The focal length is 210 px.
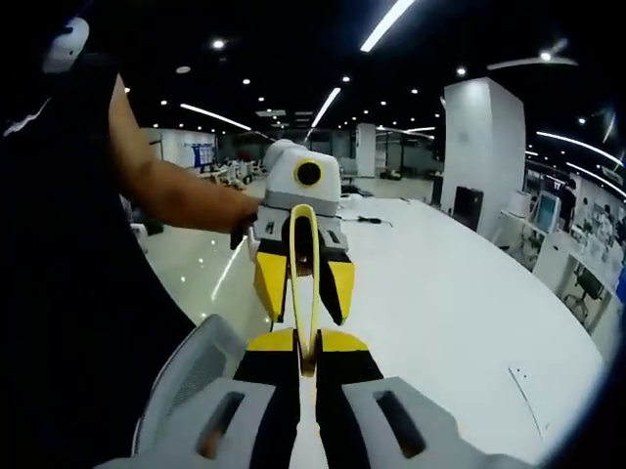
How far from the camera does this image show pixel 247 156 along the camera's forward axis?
18.377ft

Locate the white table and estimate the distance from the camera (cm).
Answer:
(439,293), 55.9 cm

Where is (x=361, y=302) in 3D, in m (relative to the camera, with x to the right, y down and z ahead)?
(0.150, 0.181, 0.558)

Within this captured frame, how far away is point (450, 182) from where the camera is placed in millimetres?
2518

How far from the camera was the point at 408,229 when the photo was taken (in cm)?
107.6

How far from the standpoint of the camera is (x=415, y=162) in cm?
497.4

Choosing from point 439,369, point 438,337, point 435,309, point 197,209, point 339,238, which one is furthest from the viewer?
point 435,309

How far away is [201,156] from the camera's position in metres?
5.196

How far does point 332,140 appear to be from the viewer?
17.922 ft

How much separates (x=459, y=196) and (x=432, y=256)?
2.123 meters

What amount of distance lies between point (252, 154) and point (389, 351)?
617.7 centimetres

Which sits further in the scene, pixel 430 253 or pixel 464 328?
pixel 430 253

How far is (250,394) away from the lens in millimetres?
51

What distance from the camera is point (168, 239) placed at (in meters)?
2.998

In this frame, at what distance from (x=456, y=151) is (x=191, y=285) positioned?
3853mm

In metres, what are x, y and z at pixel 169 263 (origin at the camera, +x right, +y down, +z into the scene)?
(-1.853, 0.323, 2.299)

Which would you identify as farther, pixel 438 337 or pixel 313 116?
pixel 313 116

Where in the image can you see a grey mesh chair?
(186,381)

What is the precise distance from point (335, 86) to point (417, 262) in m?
4.214
